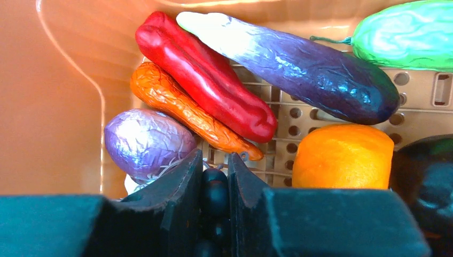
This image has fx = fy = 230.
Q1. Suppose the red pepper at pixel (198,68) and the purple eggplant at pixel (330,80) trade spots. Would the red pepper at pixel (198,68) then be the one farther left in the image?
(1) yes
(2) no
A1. 2

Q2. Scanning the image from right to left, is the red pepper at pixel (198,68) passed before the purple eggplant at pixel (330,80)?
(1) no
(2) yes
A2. 1

